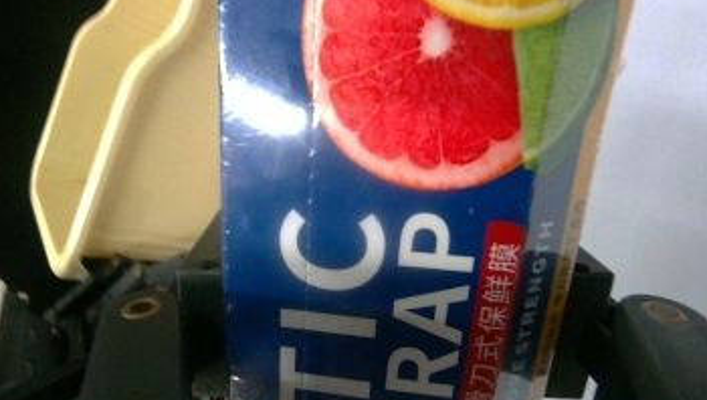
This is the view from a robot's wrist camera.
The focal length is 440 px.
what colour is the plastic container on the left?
cream / pale yellow

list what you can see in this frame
A printed cling wrap box, dark gripper parts on both sides, a cream plastic tray or bin, and a plain pale surface on the right.

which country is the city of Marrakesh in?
Morocco

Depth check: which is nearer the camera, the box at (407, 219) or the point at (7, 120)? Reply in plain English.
Should be the box at (407, 219).

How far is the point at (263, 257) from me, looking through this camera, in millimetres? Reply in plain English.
65 millimeters.

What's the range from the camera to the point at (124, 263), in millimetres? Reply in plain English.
Maybe 282 millimeters.

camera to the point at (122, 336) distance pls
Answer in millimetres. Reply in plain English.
It's roughly 63 millimeters from the lens.

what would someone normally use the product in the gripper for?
It's cling wrap, normally used to cover food and keep it fresh.

